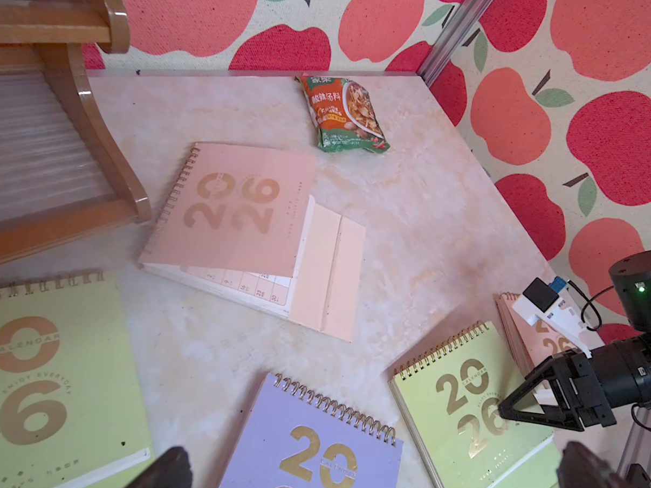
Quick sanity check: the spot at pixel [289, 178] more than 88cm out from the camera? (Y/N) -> N.
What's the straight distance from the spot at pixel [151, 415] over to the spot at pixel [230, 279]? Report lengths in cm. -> Roughly 12.0cm.
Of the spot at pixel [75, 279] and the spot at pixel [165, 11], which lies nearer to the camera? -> The spot at pixel [75, 279].
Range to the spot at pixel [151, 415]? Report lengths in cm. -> Roughly 29.3cm.
